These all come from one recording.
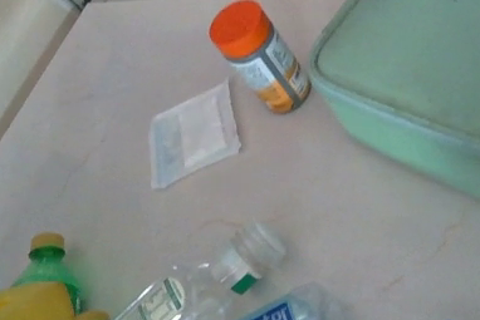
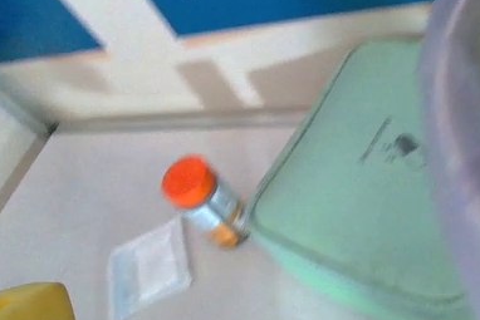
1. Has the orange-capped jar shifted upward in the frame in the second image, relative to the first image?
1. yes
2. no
2. no
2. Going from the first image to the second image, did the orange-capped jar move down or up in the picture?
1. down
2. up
1. down
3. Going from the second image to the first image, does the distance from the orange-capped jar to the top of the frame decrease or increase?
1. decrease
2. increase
1. decrease
